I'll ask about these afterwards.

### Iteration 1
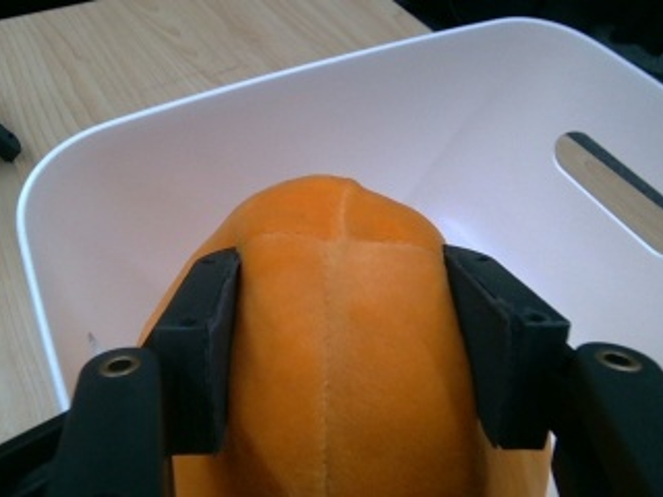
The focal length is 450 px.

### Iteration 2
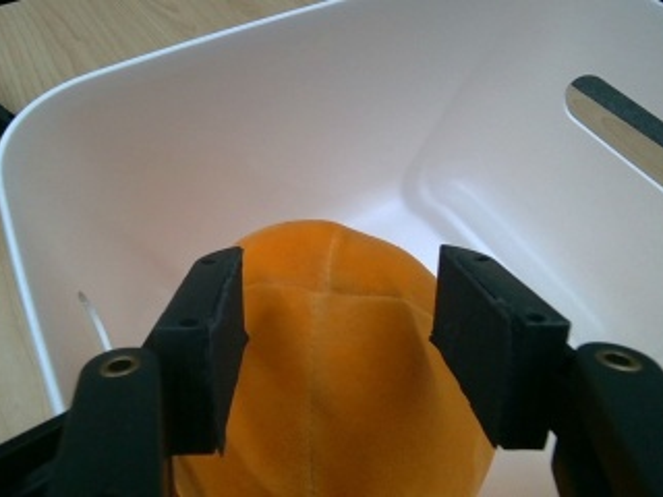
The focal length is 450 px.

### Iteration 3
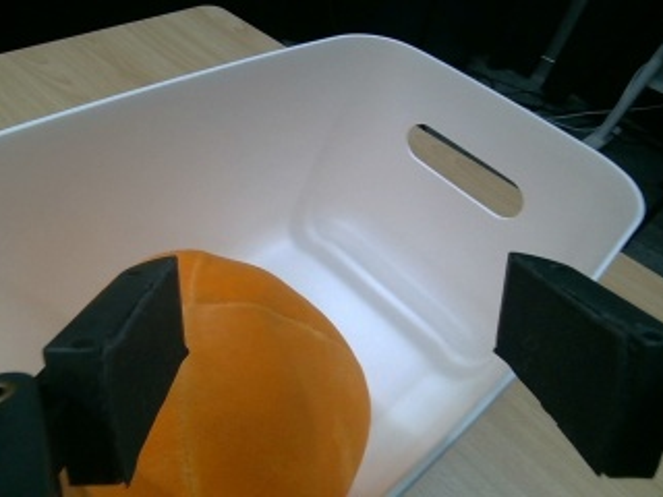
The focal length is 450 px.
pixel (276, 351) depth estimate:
133 mm
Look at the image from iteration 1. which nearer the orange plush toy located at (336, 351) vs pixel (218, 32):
The orange plush toy located at (336, 351)
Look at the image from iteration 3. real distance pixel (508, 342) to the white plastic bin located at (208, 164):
196 mm
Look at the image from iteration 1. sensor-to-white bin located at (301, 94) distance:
187 mm
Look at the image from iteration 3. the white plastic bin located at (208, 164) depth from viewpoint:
247 mm
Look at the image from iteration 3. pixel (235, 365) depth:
124 mm
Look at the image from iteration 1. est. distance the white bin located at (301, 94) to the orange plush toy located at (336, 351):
136 mm
